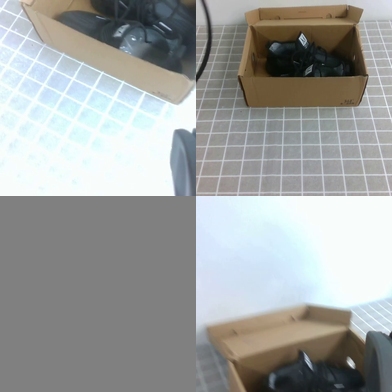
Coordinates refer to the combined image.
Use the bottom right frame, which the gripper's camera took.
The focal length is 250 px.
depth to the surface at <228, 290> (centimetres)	64.5
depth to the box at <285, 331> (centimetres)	69.1
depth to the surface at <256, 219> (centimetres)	59.1
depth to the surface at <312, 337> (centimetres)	60.1
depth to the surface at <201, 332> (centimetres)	66.7
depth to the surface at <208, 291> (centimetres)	61.8
